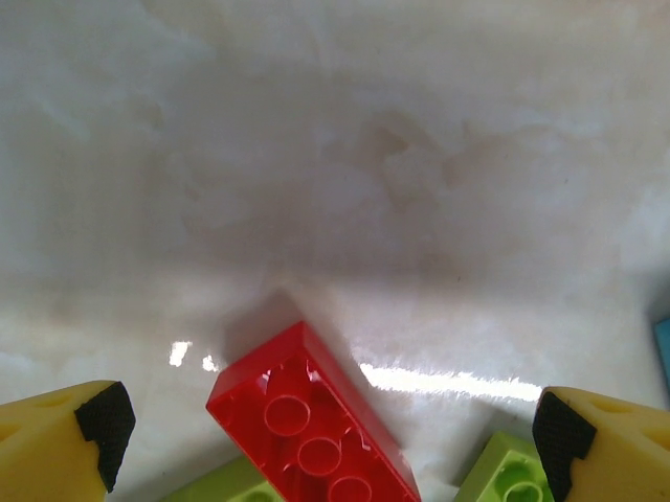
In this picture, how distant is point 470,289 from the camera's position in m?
0.129

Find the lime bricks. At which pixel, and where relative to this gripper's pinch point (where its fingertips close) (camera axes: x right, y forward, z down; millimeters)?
(513, 476), offset (59, 37, 37)

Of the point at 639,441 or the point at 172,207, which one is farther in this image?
the point at 172,207

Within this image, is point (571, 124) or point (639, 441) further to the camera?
point (571, 124)

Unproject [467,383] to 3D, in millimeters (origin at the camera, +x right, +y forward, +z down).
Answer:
(46, 136, 43)

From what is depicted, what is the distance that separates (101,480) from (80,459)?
1.0 cm

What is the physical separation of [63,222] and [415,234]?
0.104 meters

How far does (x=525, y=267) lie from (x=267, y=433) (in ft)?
0.304

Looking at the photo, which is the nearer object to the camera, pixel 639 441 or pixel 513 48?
pixel 639 441

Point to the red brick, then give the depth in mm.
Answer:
[309,429], 117 mm

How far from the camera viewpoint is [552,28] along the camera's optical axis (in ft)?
0.370

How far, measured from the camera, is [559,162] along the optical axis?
0.397 ft

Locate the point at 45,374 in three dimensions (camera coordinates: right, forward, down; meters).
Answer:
(-0.090, 0.130, 0.038)

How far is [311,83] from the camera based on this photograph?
11.4cm

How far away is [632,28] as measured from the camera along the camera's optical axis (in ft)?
0.372

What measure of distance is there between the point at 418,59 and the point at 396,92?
0.42 inches

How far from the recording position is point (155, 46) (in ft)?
0.361

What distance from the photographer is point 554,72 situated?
115 millimetres

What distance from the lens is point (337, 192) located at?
0.396ft

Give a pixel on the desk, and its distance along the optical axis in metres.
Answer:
(335,157), 0.118 metres
